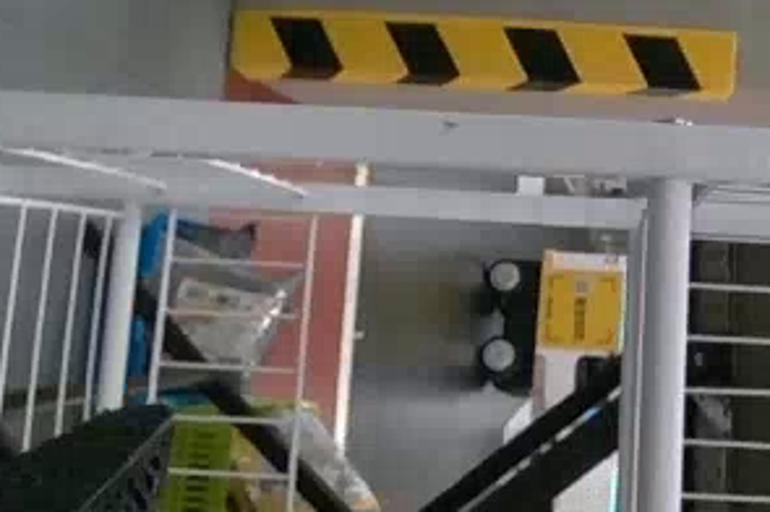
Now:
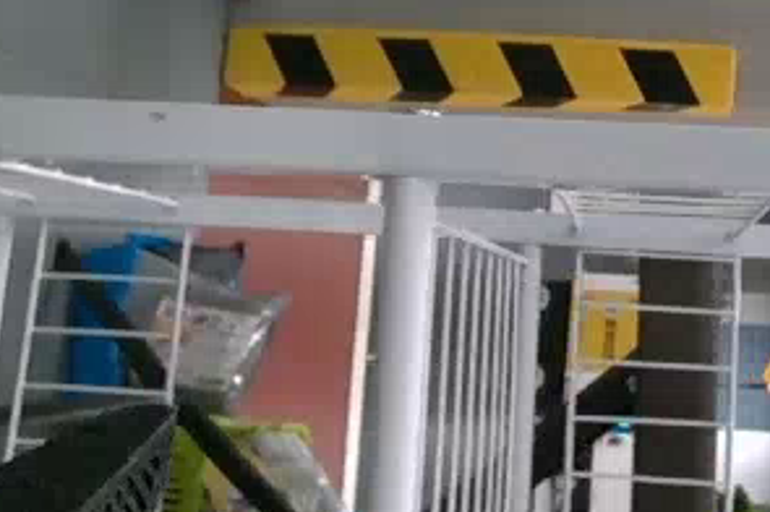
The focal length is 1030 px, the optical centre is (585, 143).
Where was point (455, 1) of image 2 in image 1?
out of view
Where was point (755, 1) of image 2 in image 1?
out of view
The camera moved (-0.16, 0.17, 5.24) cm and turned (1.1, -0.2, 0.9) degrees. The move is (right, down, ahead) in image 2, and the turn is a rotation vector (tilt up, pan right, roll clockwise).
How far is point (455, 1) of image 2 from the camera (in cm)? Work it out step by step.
In image 1: out of view, so can't triangulate
Depth by eye ≈ 160.2 cm
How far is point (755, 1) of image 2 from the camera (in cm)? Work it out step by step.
In image 1: out of view, so can't triangulate
Depth by eye ≈ 155.6 cm
